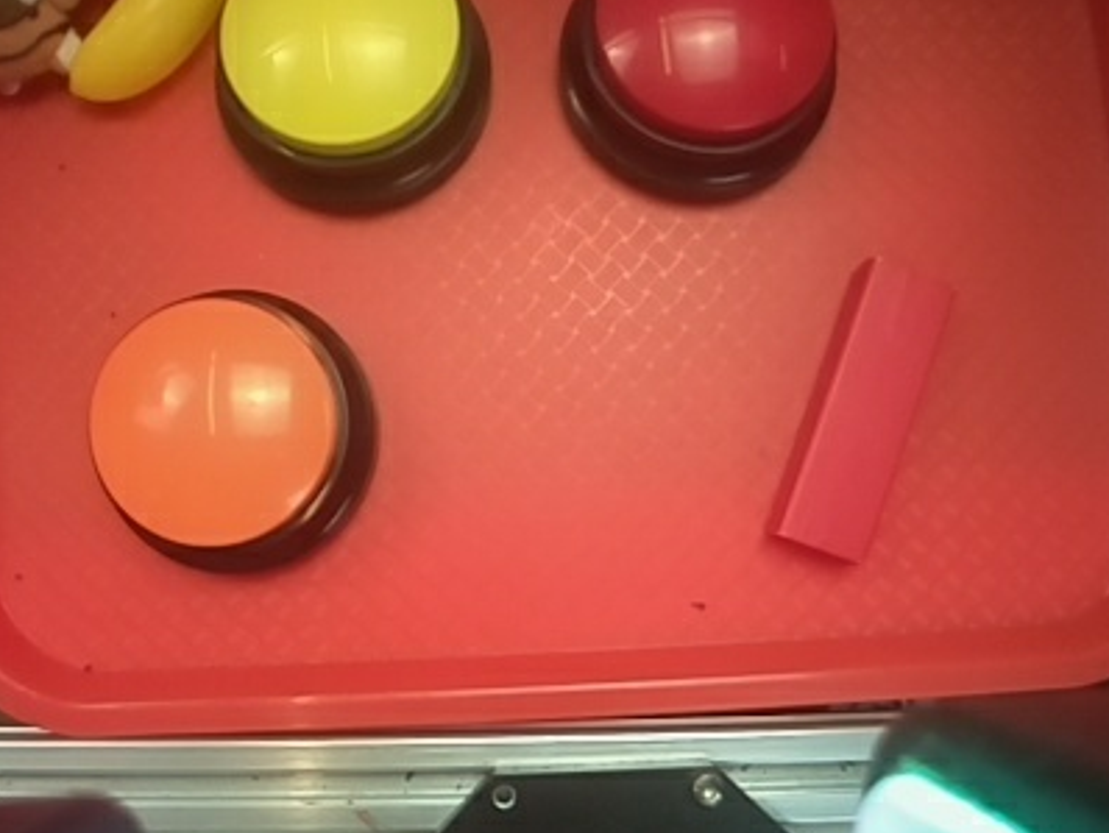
Operator: Quick check: width of the red block seen at (865,408)? No need to be exact. Tell me briefly.
Robot: My estimate is 0.03m.
Operator: From this vantage point, how far off is the orange button seen at (227,422)? No need to be exact. Tell me briefly.
Robot: Estimated at 0.27m.
Operator: How far from the camera would you say the red button seen at (703,40) is? No need to be exact. Tell me briefly.
Robot: About 0.26m.
Operator: Work out how far the yellow button seen at (344,40) is from the camera's viewpoint. No need to be exact. Tell me briefly.
Robot: About 0.27m.
Operator: Where along the depth axis is the red tray seen at (541,625), counting from the camera? No need to be exact. Tell me briefly.
Robot: 0.30m, roughly.
